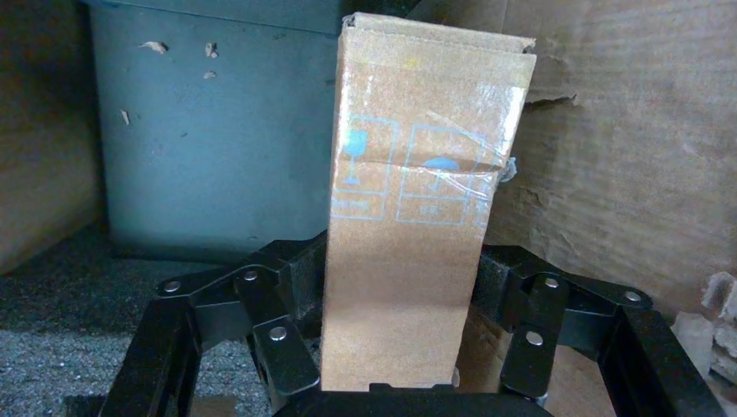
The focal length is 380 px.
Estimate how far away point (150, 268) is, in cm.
28.4
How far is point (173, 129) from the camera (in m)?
0.265
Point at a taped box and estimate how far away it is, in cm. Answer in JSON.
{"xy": [434, 80], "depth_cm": 10.8}
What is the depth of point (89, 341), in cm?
20.9
